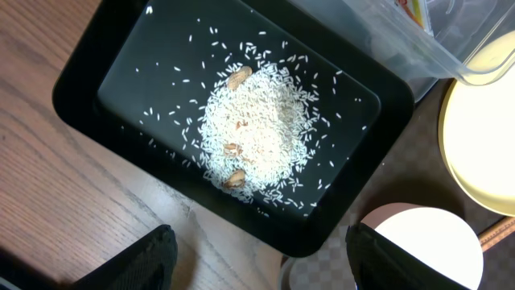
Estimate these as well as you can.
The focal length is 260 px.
distance from fingertips to the black tray at (105, 93): 0.235 m.
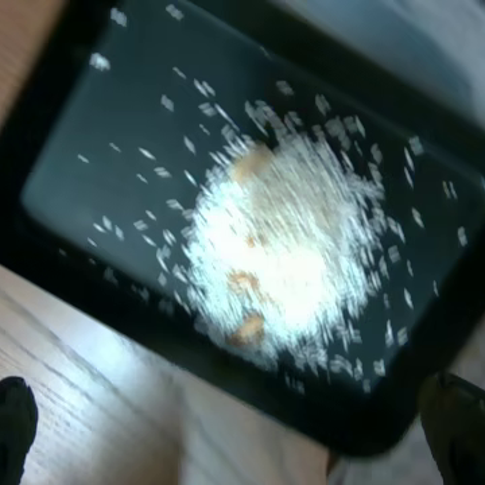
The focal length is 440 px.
distance from fingertips to the black tray at (46, 190): 0.211 m.
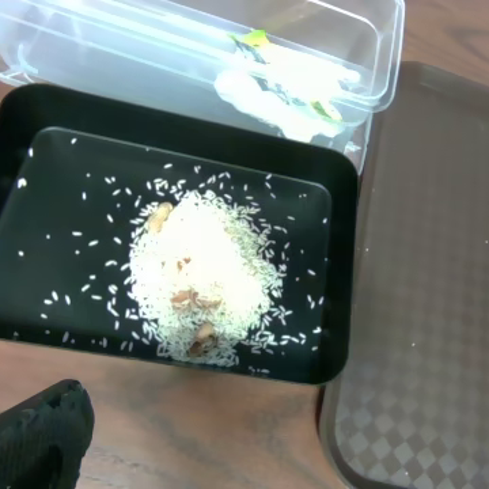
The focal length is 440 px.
distance from fingertips to the black tray at (72, 140): 0.336 m.
